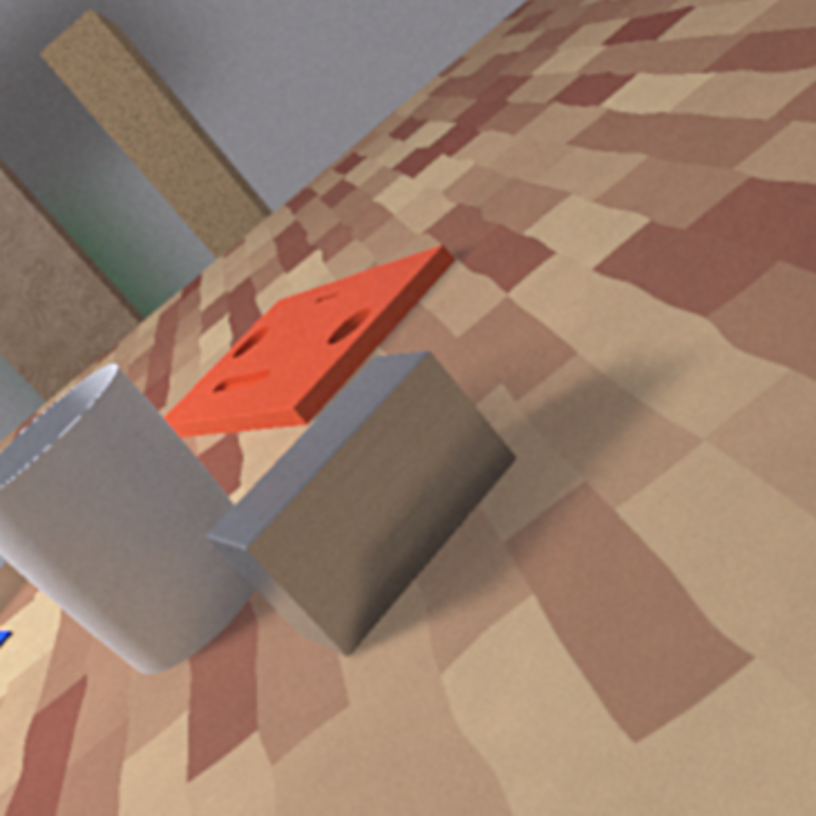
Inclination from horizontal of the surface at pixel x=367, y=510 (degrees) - 90°
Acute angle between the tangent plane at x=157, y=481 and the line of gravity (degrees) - 3°
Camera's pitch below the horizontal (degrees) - 20°
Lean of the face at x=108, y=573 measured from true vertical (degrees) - 3°
